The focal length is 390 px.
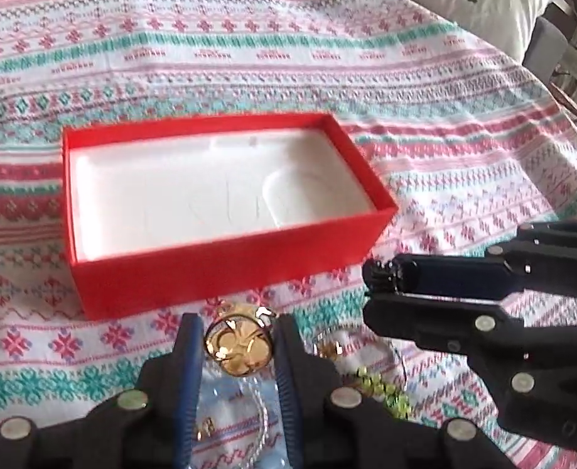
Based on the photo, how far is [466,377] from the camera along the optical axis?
22.4 centimetres

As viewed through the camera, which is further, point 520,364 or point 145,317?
point 145,317

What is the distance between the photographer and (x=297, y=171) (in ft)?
0.82

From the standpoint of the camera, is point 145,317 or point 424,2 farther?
point 424,2

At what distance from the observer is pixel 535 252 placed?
133mm

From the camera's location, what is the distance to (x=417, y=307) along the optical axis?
0.13 m

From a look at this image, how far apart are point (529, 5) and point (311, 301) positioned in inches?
33.43

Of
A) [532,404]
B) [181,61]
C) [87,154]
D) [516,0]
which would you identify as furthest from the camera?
[516,0]

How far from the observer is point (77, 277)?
0.15 m

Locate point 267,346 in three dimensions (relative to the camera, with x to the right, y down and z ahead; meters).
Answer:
(-0.007, 0.039, 0.133)

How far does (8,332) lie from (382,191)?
0.22 metres

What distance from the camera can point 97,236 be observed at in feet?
0.57

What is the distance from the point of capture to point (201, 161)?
228 millimetres

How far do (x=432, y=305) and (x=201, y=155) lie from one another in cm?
16.2

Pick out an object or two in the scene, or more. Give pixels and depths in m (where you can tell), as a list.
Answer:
- open red box [233,267]: 0.195 m
- silver bangle [252,437]
- gold bracelet [240,349]

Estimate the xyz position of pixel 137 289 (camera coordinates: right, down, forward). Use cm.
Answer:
(-7.3, 2.7, 17.6)

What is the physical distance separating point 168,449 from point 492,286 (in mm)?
131

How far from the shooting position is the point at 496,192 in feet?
1.23
